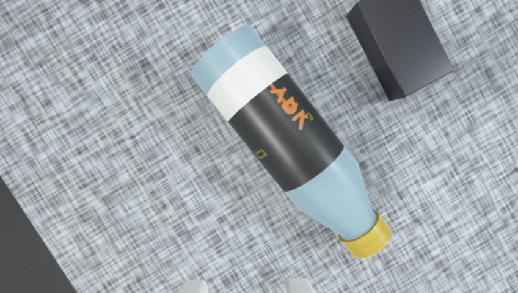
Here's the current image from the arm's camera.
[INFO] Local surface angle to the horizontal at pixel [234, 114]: 49 deg
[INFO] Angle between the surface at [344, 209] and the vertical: 69 deg
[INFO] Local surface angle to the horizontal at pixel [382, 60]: 89 deg
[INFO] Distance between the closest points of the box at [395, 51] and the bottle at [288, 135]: 0.051 m
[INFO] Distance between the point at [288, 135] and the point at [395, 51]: 0.094 m
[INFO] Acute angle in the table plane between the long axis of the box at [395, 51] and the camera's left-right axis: 62 deg
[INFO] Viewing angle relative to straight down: 3 deg
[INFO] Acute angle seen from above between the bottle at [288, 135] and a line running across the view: 51 deg
